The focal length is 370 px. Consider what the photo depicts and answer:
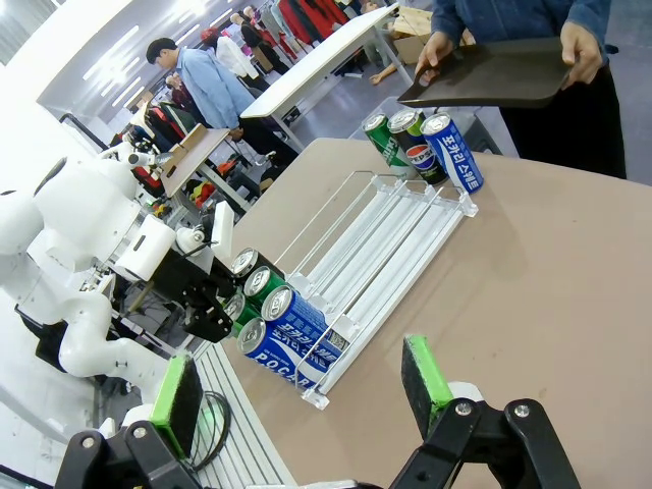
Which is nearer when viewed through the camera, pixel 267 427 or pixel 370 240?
pixel 267 427

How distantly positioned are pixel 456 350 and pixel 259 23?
14.472ft

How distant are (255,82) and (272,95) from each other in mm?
1556

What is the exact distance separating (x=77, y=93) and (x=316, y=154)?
161.82 inches

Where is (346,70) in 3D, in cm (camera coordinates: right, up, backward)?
(25.9, 230.0, -427.7)

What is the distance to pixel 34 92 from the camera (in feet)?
9.488

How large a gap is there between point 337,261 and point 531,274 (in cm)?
34.4

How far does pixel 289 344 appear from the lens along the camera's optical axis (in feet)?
1.516

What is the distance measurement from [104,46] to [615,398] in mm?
4959

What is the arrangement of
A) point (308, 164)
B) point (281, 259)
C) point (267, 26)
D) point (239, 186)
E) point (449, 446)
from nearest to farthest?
point (449, 446) → point (281, 259) → point (308, 164) → point (239, 186) → point (267, 26)

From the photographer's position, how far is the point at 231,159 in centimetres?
374.9

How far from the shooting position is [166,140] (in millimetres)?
3449

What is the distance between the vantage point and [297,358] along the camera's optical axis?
0.470 metres

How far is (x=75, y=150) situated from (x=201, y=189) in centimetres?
135.9

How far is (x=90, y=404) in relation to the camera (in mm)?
2919

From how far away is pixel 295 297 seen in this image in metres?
0.460

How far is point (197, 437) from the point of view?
0.835 meters

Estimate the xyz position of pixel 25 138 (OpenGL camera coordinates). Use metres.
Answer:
(-2.696, 1.035, -2.408)

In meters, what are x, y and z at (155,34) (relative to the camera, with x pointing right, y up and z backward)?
(-2.100, 2.693, -3.640)

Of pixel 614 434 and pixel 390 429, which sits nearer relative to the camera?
pixel 614 434

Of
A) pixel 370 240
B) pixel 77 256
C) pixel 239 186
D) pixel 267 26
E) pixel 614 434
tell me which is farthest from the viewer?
pixel 267 26

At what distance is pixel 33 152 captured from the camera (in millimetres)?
2465

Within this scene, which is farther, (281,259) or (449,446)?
(281,259)
